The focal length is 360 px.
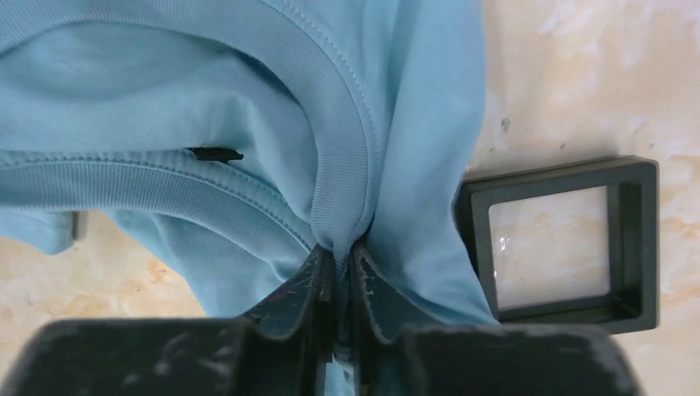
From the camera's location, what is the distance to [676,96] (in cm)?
14.2

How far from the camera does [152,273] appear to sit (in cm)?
17.0

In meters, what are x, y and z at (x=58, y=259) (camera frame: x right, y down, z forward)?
(-0.142, 0.029, 0.171)

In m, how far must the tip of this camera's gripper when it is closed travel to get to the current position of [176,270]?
0.07

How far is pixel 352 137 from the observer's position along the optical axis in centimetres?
12.9

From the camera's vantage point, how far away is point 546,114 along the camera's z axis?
14.6 centimetres

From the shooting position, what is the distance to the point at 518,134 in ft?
0.49

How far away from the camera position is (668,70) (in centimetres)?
14.0

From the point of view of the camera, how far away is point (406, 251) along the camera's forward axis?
12.8cm

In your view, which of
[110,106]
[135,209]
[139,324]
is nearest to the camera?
[139,324]

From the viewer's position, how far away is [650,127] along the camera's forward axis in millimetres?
145

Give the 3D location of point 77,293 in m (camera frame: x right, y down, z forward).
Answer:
(-0.135, 0.046, 0.174)

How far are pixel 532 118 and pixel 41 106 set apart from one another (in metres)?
0.18

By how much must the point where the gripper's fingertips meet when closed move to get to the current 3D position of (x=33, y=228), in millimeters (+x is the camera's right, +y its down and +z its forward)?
(-137, -8, 8)

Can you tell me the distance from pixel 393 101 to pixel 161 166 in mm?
90

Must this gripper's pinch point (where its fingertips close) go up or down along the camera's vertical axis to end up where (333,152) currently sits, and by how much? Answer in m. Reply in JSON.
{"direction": "up", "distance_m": 0.038}

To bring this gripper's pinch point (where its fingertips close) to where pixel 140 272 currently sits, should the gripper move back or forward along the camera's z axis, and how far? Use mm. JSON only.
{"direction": "forward", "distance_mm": 21}

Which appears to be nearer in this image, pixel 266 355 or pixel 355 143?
pixel 266 355

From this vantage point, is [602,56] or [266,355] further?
[602,56]

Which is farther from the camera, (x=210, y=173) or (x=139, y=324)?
(x=210, y=173)

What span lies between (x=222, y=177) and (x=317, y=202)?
0.04 meters

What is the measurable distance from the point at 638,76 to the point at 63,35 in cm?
21.8

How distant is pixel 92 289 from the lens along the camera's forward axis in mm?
173

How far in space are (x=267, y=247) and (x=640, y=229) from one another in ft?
0.48

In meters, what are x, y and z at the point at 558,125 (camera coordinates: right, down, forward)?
(0.086, -0.031, 0.147)

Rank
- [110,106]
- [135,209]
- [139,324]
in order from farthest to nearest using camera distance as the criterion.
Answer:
[135,209]
[110,106]
[139,324]

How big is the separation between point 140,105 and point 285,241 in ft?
0.23
